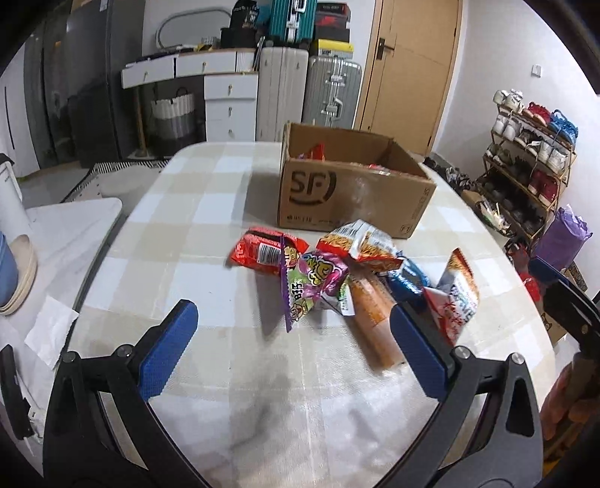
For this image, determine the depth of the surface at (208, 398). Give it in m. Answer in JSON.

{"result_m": 0.154}

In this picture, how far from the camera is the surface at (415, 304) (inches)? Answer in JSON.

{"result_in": 9.2}

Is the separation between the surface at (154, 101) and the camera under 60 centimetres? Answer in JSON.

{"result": false}

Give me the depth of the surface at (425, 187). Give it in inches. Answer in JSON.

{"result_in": 10.5}

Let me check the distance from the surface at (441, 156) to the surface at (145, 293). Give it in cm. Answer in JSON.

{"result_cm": 284.3}

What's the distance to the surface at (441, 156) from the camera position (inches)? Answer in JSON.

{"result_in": 83.7}

